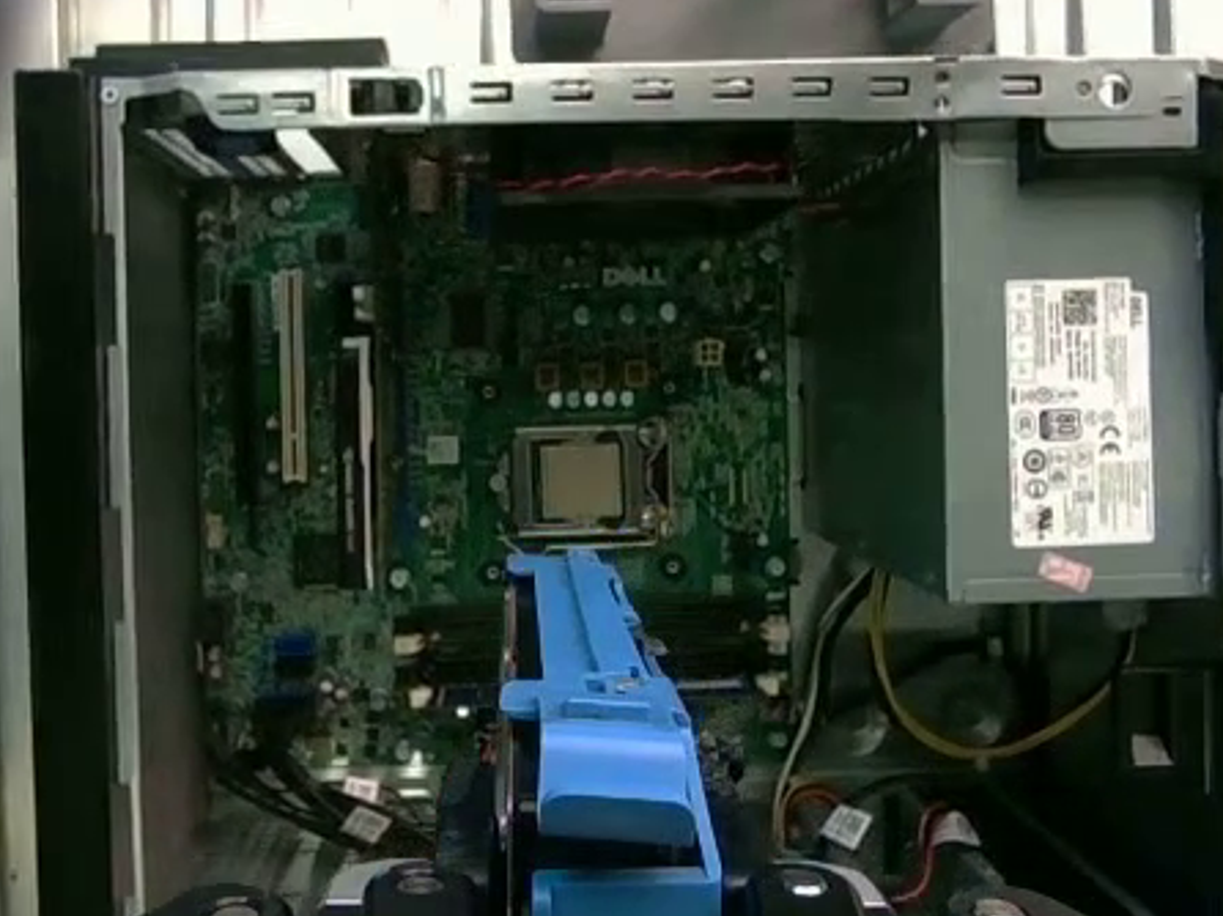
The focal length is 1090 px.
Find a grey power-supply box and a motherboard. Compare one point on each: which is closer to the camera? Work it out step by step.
Grey power-supply box: pixel (1018, 399), depth ≈ 31.3 cm
Motherboard: pixel (525, 423), depth ≈ 44.8 cm
Compare the depths: 31.3 < 44.8
Closer: grey power-supply box
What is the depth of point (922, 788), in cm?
43.4
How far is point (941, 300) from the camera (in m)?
0.313
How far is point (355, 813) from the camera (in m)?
0.382
